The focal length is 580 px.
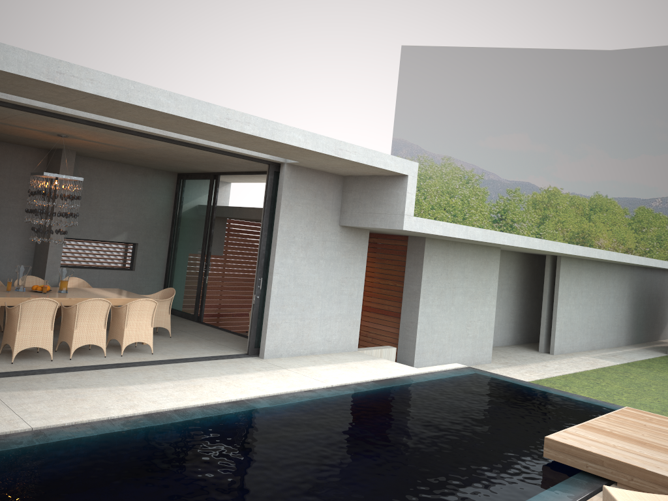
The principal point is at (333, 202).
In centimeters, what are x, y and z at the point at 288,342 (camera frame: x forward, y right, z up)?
(984, -77, -239)

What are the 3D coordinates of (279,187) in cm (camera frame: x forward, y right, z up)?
(973, -92, 25)

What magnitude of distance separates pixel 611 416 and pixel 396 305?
641cm

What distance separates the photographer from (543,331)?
57.9ft

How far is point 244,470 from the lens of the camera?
4964mm

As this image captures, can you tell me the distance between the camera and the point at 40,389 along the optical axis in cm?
661

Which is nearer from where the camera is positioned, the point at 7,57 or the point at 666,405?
the point at 7,57

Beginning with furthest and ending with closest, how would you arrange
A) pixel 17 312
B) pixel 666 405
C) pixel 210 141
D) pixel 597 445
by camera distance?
pixel 666 405 → pixel 210 141 → pixel 17 312 → pixel 597 445

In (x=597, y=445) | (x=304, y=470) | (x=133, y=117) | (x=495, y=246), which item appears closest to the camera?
(x=304, y=470)

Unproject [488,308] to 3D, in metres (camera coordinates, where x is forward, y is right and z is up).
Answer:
(14.54, 3.91, -2.68)

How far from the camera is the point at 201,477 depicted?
4710 mm

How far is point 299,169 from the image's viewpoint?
9.91 metres

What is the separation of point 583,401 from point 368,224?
4.39 m

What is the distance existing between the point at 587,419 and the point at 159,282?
9.38 metres

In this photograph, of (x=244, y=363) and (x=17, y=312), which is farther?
(x=244, y=363)

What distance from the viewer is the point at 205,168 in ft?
39.2

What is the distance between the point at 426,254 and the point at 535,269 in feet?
28.0

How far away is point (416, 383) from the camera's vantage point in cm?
888

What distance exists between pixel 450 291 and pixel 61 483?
10126 mm

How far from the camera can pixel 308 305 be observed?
1014cm

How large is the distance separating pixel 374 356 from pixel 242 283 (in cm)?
586

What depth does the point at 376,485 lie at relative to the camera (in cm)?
493

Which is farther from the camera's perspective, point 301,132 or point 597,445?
point 301,132
